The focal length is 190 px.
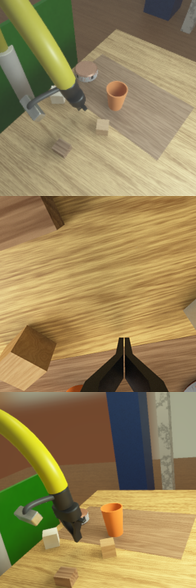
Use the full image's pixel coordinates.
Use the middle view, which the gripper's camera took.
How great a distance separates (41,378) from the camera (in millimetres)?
236

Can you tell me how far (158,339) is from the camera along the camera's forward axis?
20.2cm

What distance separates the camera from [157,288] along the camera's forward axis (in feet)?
0.562

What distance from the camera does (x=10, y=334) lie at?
20.5 centimetres

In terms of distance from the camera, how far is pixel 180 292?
0.564 feet

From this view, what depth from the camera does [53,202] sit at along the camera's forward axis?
0.140 meters

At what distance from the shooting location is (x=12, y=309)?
19.0cm

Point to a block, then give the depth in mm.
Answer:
(14, 211), 124 mm

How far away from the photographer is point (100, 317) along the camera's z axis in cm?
19.0
